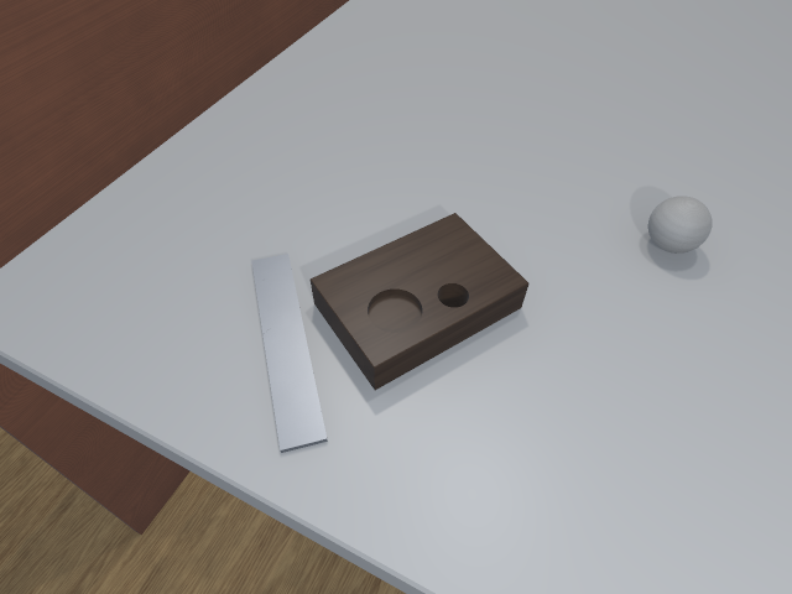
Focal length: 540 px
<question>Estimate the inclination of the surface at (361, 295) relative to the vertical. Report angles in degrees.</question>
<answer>90</answer>
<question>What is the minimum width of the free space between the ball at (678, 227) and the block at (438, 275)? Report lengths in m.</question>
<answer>0.118</answer>
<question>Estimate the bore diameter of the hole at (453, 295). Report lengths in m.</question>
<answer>0.021</answer>
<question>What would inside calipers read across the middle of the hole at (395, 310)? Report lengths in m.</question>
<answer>0.035</answer>
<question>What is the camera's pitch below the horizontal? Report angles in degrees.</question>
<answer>51</answer>
